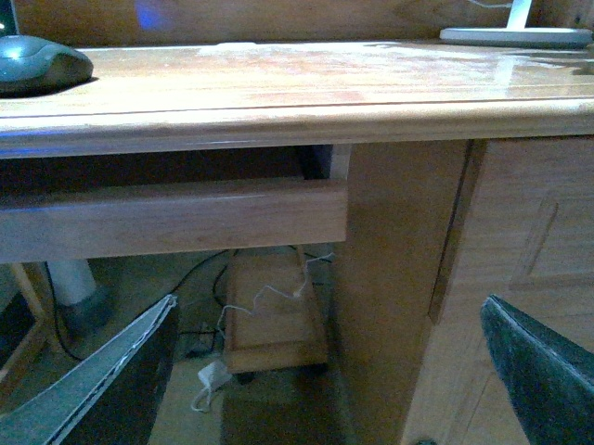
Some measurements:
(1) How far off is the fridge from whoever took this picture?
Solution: No fridge in view, so I can't say.
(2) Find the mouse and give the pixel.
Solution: (42, 65)
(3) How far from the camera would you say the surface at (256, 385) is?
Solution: It's roughly 40.5 inches from the lens.
